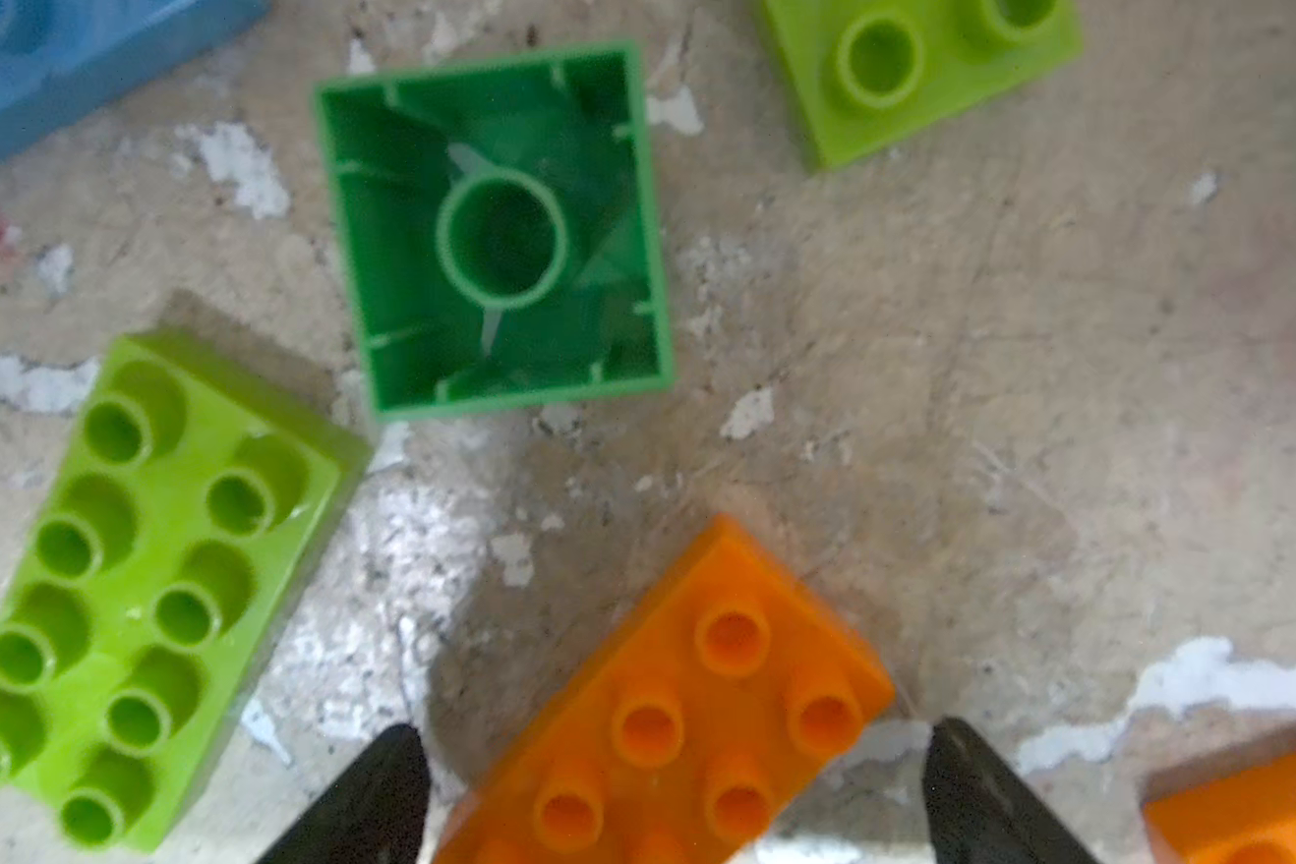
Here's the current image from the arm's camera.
The overall length of the lime brick works out to 6.4 centimetres.
The lime brick is at a depth of 8.1 centimetres.
